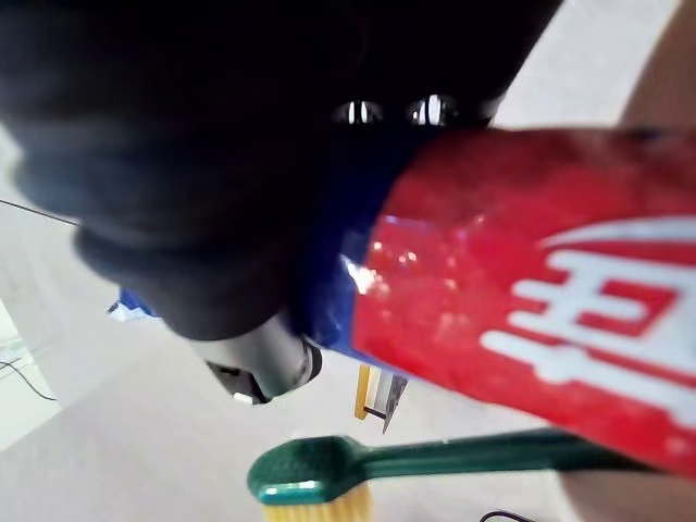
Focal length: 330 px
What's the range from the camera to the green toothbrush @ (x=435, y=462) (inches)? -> The camera is 2.9 inches from the green toothbrush @ (x=435, y=462).
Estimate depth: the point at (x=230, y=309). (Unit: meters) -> 0.064 meters, roughly.
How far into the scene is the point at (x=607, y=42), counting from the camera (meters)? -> I'd estimate 0.270 meters.
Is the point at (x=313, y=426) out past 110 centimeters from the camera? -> no
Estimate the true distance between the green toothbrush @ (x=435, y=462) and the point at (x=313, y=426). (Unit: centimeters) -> Around 72.9 centimeters, point to point.
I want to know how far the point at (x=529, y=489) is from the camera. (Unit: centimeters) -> Roughly 52.5 centimeters from the viewpoint.
